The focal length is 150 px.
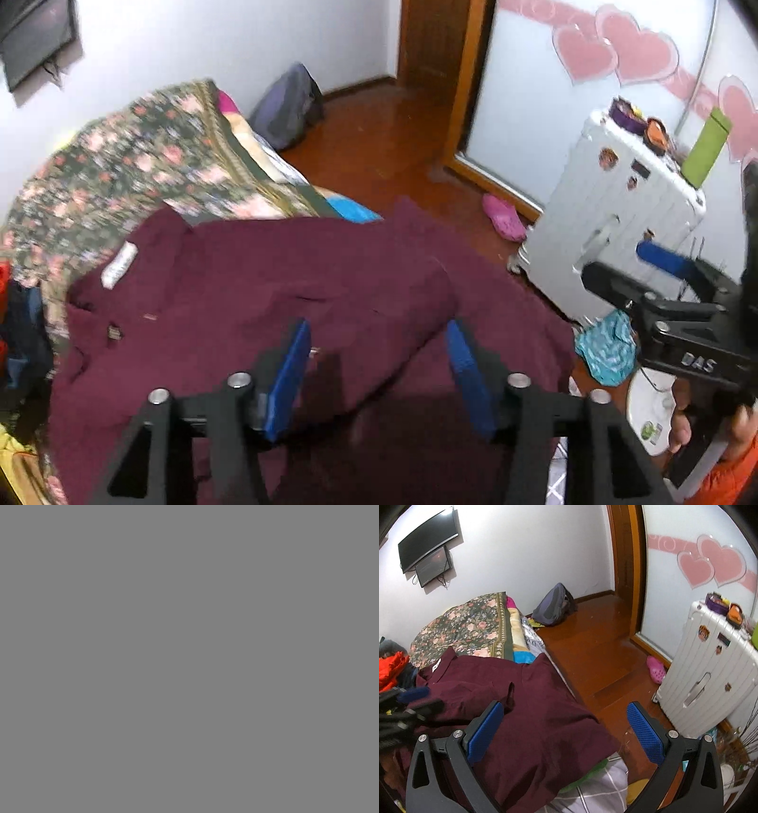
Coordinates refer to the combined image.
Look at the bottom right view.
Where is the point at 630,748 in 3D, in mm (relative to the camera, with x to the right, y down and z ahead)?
(334, 440, 581)

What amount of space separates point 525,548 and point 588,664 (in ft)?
4.31

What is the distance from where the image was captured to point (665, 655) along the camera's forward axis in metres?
0.82

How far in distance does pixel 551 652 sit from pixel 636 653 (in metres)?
0.67

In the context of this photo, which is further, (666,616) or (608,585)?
(608,585)

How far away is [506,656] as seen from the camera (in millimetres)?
363

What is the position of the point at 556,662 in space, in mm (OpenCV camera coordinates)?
(-53, 5, 1092)

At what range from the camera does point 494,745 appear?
15.3cm

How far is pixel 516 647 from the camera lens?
0.41 metres

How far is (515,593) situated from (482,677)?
1.41 m

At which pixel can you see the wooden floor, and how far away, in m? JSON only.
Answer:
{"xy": [592, 652], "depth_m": 1.107}

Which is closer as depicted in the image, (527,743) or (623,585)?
(527,743)

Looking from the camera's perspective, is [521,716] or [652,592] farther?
[652,592]

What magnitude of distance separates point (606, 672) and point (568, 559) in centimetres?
134.5

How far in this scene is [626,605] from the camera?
5.276 ft

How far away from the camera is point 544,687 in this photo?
242mm

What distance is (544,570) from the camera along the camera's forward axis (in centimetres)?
136.7

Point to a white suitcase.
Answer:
(710,676)

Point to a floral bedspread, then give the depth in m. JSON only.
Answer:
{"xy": [464, 628], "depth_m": 0.630}

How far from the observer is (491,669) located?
0.30 metres
